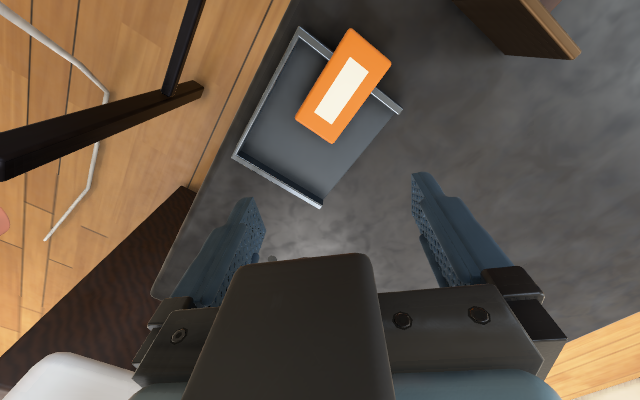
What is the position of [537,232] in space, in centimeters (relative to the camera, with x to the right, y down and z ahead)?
(29.4, 4.4, 34.2)

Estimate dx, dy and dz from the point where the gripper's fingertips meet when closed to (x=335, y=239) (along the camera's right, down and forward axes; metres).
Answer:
(0.014, 0.054, 0.206)

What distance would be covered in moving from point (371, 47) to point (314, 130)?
0.088 meters

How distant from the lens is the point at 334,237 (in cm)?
36.2

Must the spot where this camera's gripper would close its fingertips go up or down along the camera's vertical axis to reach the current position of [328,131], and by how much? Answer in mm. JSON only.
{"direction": "up", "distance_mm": 72}

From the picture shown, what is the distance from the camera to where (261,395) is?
0.115 ft

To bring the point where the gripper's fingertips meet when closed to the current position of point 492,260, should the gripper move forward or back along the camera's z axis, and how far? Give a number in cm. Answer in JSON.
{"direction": "back", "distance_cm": 7.5}

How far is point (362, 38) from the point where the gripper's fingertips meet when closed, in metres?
0.153

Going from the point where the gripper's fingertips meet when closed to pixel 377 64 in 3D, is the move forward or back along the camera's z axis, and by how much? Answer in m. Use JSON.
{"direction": "forward", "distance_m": 0.066}

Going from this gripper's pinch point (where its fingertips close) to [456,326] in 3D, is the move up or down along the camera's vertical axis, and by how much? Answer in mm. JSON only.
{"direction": "down", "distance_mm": 27}

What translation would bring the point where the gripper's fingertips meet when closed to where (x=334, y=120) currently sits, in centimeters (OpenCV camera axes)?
(0.7, -8.1, 9.3)

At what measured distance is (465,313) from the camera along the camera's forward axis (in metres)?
0.061

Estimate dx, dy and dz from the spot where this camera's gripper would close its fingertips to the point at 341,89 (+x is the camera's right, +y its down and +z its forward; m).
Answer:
(0.012, -0.105, 0.078)

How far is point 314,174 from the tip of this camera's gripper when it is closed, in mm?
148

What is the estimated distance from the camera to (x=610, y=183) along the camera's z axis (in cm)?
30.0

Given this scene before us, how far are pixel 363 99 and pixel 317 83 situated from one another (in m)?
0.046

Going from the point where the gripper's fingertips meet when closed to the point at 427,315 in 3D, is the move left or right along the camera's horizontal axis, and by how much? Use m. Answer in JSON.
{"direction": "right", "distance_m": 0.019}

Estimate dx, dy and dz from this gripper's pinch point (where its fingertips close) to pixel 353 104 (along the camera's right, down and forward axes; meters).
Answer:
(0.024, -0.094, 0.084)

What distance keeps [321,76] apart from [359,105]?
4.4 cm

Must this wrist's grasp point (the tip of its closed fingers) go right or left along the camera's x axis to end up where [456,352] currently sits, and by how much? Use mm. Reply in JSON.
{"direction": "right", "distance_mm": 22}
